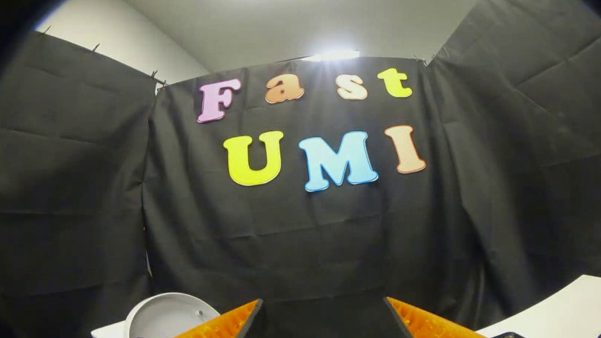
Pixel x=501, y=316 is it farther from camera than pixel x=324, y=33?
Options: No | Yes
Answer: No
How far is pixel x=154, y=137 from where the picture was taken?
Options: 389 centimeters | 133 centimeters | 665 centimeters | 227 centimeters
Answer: 133 centimeters
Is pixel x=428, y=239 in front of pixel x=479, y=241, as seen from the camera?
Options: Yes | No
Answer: No
